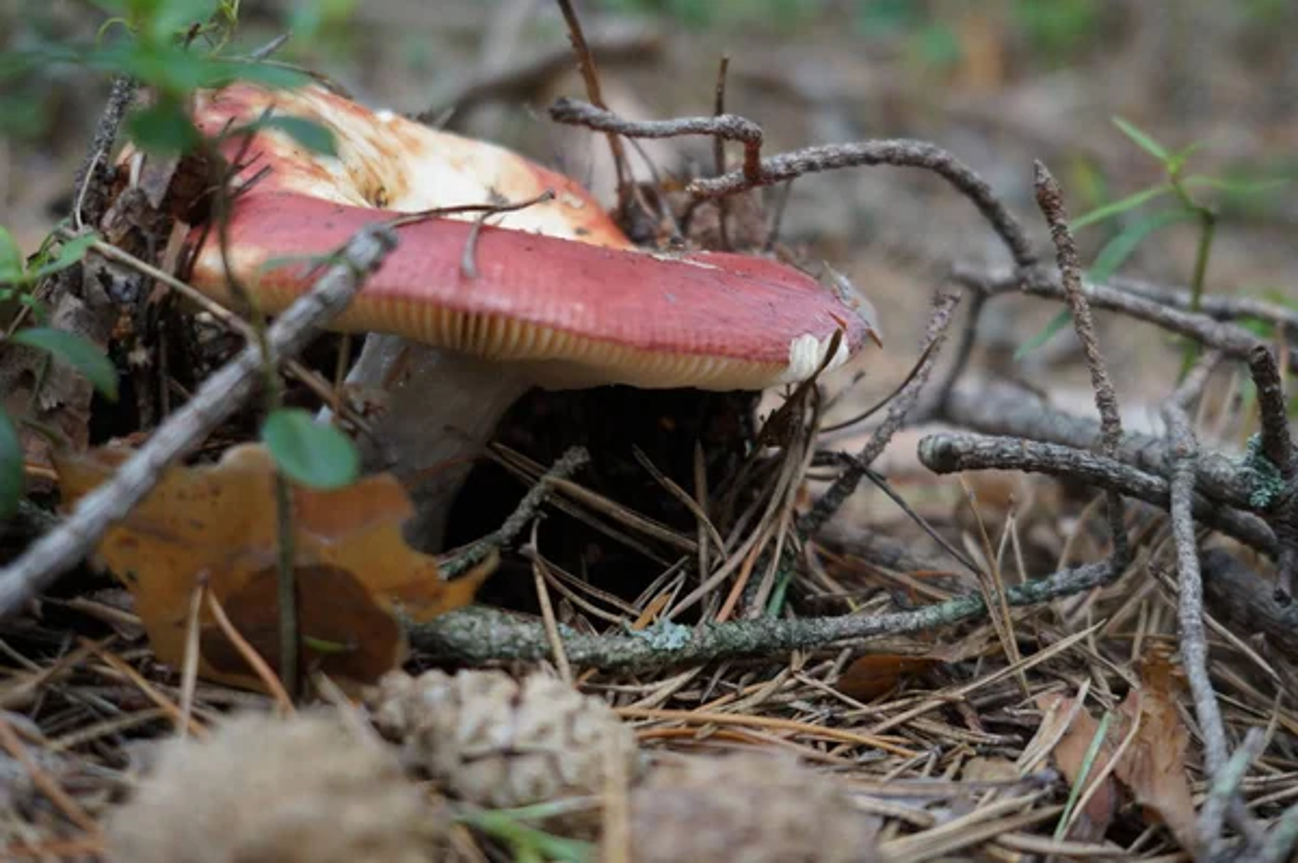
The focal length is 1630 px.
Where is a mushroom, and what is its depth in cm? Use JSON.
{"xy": [511, 286], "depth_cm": 20.0}
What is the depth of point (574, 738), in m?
0.193
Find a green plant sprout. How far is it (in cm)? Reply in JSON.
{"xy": [1156, 223], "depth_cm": 29.8}
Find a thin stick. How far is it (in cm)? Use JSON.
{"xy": [714, 641], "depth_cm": 22.9}
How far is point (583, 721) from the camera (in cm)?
19.5
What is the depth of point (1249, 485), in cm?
24.4
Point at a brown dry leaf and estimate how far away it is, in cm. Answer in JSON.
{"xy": [245, 563], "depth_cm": 19.9}
